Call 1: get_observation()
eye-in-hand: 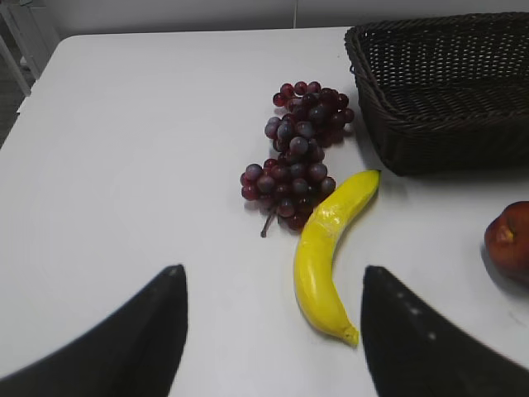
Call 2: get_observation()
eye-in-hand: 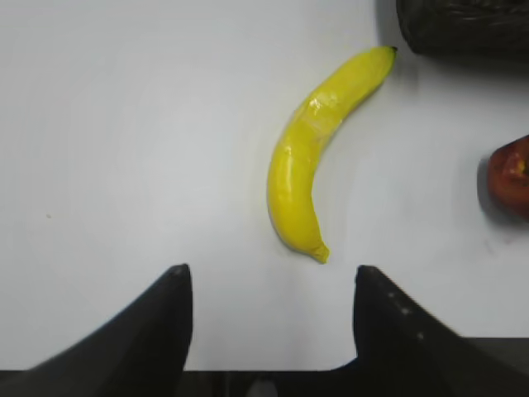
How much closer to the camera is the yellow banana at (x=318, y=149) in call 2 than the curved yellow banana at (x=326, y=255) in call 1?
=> 59 millimeters
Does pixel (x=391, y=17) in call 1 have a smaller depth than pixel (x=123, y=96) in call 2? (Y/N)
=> N
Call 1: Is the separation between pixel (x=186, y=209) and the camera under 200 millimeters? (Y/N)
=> N
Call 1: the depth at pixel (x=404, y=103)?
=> About 507 millimeters
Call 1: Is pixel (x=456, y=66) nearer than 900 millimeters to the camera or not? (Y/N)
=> Y
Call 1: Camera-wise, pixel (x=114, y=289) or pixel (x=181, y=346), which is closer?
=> Pixel (x=181, y=346)
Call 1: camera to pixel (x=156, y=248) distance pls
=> About 395 millimeters
